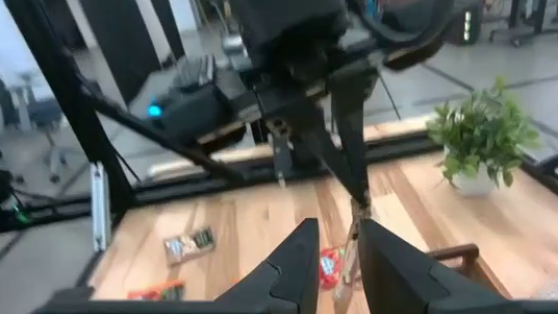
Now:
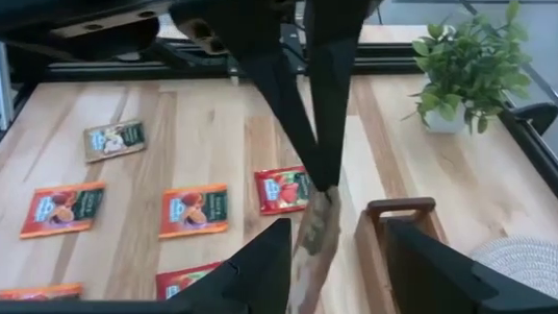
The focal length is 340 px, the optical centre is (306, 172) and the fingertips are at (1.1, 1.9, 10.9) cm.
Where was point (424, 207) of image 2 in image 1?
[468, 253]
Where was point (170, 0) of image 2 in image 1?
[259, 111]
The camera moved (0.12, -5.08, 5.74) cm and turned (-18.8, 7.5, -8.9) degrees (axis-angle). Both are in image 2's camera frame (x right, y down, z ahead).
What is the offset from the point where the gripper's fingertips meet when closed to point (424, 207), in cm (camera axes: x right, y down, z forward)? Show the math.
Match in image 1: (468, 253)
Lens distortion: small
Without the rotation = (468, 253) rotated by (18.8, -7.5, 8.9) degrees = (407, 158)
Disparity in y = 158 - 207 = -49 px
Pixels from centre = 158 - 172 = -14 px
Depth = (focal length · move down - pixels from centre · move ahead) / disparity = (340 · (-5.08) - (-14) · 5.74) / (-49) = (-1727.2 - (-80.36)) / (-49) = -1646.84 / (-49) = 33.6 cm
Right of the camera = (x - centre x) · depth / focal length = (424 - 306) · 33.6 / 340 = 11.7 cm
Down from the camera = (y - centre y) · depth / focal length = (207 - 172) · 33.6 / 340 = 3.5 cm
From the fingertips = (right, down, depth) - fingertips = (11.7, 3.5, 33.6) - (1.1, 1.9, 10.9) = (10.6, 1.6, 22.7) cm
Would closing now pinch that exact spot? no
